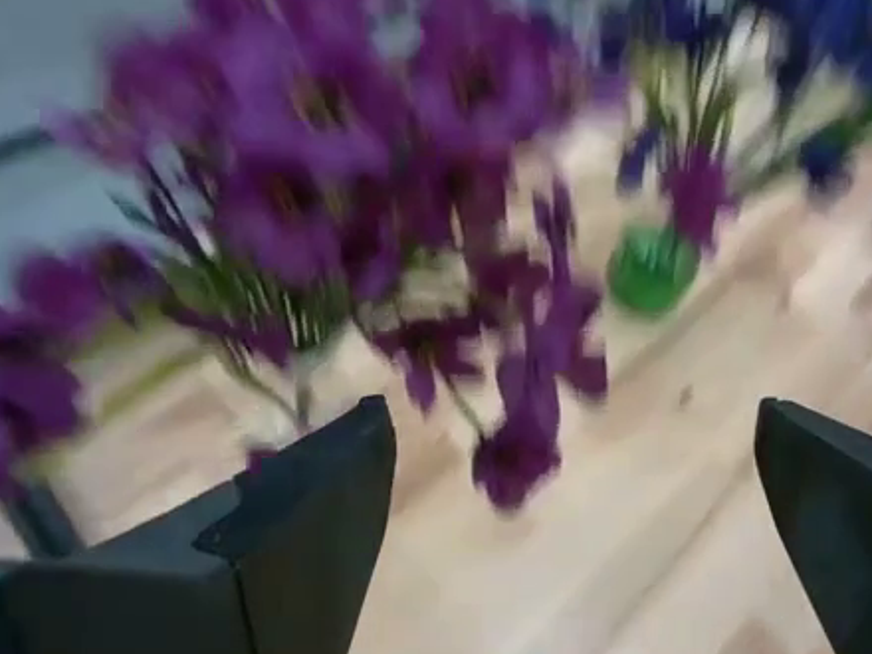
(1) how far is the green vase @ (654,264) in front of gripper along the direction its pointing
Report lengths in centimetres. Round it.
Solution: 37
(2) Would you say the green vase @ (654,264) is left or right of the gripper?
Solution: right
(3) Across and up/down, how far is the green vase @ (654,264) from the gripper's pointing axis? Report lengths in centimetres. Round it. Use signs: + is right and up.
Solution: [9, -8]
